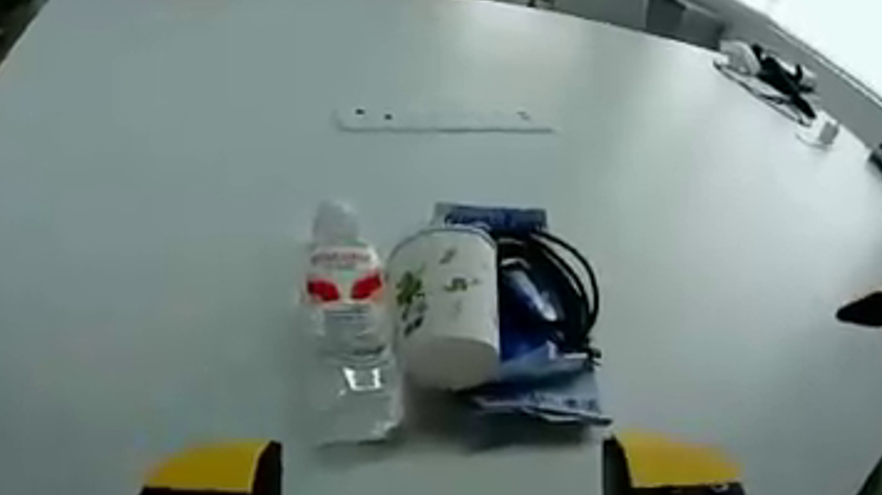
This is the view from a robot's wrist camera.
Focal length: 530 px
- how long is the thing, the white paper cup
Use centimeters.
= 9.6
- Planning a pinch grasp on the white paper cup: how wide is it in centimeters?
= 5.6
